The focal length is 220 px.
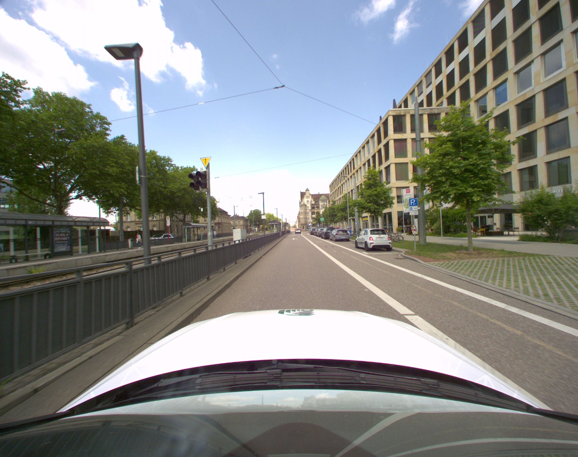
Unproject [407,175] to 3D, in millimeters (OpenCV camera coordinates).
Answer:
(17760, -7832, 33545)

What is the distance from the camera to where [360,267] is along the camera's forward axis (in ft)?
27.6

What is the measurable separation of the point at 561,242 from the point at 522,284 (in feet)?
39.0

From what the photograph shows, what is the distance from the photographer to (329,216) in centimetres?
5032

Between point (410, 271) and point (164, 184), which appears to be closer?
point (410, 271)

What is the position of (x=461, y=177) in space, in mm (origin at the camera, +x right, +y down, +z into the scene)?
(8320, -2417, 10713)

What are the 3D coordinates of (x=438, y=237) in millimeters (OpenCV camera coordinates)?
(14912, 1005, 22142)

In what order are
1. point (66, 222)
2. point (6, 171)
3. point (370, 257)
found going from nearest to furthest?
point (370, 257) → point (66, 222) → point (6, 171)

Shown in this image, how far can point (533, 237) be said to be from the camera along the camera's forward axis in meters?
14.1

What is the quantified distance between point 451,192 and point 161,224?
65.3 meters

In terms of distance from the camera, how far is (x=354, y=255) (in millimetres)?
11964

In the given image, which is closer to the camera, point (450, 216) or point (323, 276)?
point (323, 276)

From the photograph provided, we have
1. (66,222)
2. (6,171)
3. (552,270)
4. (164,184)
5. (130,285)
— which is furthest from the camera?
(164,184)

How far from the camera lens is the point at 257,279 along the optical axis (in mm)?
6644

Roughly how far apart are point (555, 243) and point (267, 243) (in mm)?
18407

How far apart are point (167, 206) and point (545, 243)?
5181 centimetres

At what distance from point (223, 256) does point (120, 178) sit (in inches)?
1029

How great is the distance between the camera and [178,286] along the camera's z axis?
4.48 metres

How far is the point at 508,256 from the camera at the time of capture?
9605 millimetres

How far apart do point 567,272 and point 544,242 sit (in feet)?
32.3

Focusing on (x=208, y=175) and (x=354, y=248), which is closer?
(x=208, y=175)

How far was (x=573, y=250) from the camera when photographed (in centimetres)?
988

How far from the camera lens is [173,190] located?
1485 inches
